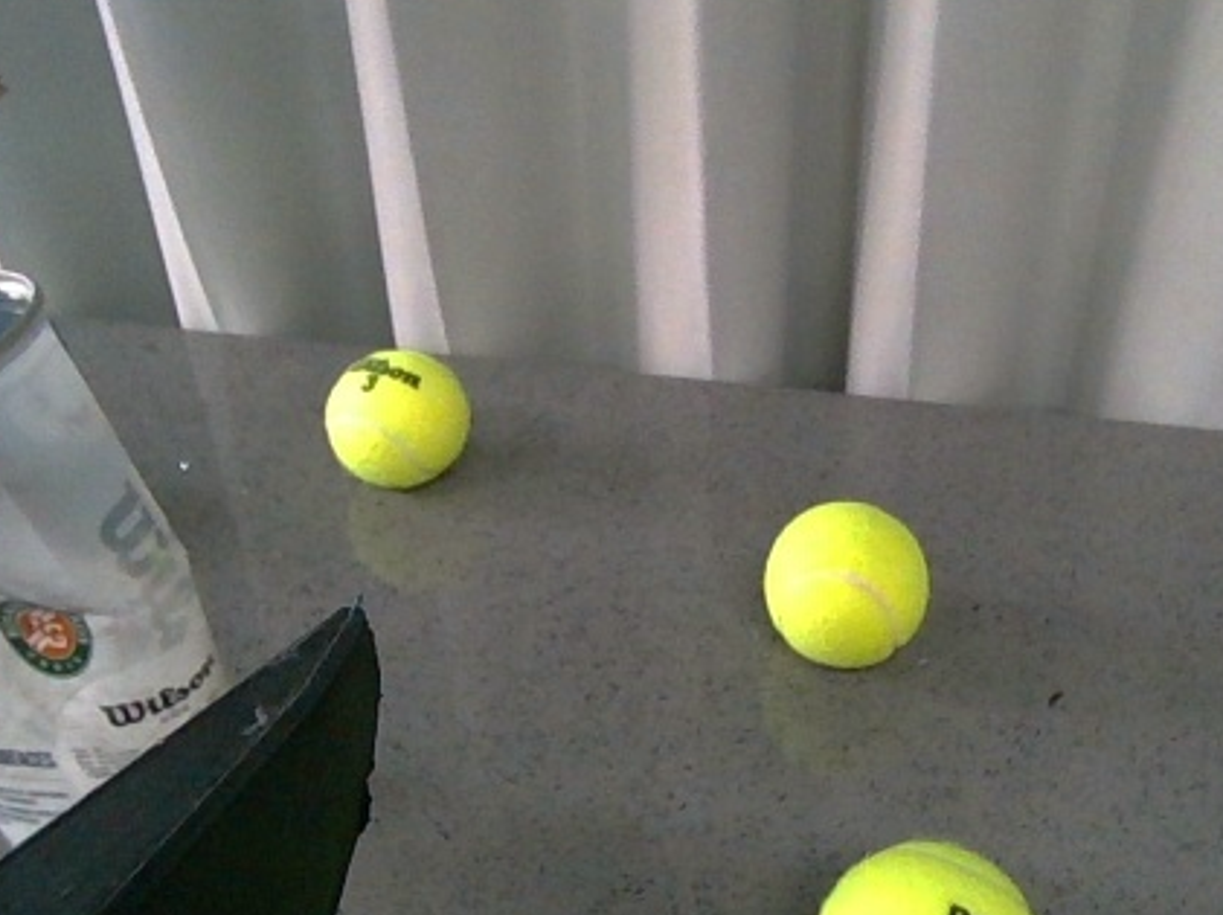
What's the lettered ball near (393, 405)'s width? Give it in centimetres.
6.8 cm or so.
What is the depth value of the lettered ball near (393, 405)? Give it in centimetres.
About 55.4 cm from the camera.
